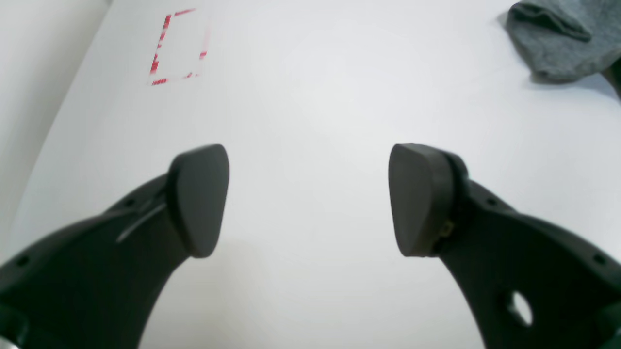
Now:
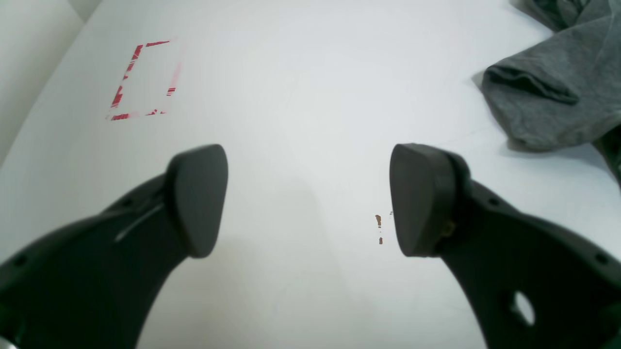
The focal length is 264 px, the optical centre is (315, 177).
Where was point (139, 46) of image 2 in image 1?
[168, 16]
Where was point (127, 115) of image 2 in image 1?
[165, 80]
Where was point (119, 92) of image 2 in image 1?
[155, 59]
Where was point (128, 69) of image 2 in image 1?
[160, 38]
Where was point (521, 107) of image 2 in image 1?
[543, 43]
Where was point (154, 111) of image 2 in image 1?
[189, 74]
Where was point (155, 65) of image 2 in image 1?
[185, 32]
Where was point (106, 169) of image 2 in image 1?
[153, 127]
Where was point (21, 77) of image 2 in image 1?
[60, 53]
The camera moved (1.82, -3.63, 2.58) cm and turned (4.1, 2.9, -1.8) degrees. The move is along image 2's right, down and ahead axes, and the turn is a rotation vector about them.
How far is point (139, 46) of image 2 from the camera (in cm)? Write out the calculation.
Match in image 1: (168, 16)
Lens distortion: small
Without the rotation = (168, 16) rotated by (-4.1, -2.9, 1.8) degrees = (161, 32)
Parallax in x = 161 - 139 = 22 px
Pixels from centre = 161 - 315 = -154 px
Depth = (focal length · move right - pixels from centre · move ahead) / parallax = (264 · 1.82 - (-154) · 2.58) / 22 = (480.48 - (-397.32)) / 22 = 877.8 / 22 = 39.9 cm
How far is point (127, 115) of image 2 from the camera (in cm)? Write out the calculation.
Match in image 1: (165, 80)
Lens distortion: small
Without the rotation = (165, 80) rotated by (-4.1, -2.9, 1.8) degrees = (154, 94)
Parallax in x = 154 - 127 = 27 px
Pixels from centre = 154 - 315 = -161 px
Depth = (focal length · move right - pixels from centre · move ahead) / parallax = (264 · 1.82 - (-161) · 2.58) / 27 = (480.48 - (-415.38)) / 27 = 895.86 / 27 = 33.2 cm
